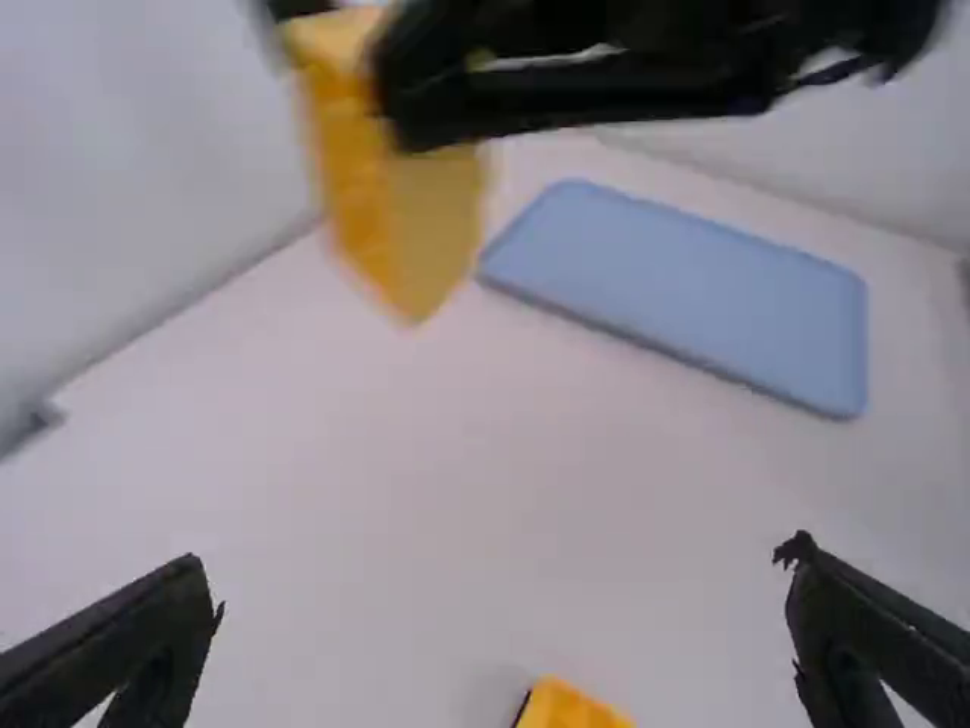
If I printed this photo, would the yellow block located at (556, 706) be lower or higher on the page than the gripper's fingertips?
In the photo, the yellow block located at (556, 706) appears lower than the gripper's fingertips.
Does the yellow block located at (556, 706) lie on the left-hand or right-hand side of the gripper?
Looks like right.
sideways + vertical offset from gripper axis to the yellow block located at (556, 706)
It's 0.029 m right and 0.205 m down.
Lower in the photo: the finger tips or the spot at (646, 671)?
The spot at (646, 671) is lower in the photo.
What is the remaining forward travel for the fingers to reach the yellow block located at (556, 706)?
0.118 m.
